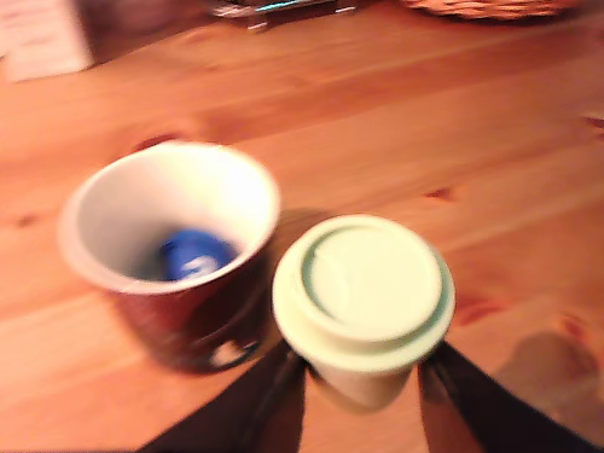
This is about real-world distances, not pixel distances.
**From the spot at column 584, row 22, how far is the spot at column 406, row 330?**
50.6 centimeters

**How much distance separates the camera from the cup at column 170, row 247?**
27.2 centimeters

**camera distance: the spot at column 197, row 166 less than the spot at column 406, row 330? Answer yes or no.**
No

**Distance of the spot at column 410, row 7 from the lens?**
50.7 centimeters

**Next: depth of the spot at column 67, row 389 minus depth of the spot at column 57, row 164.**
-10.5 centimeters

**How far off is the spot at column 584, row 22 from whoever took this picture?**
49.1 centimeters

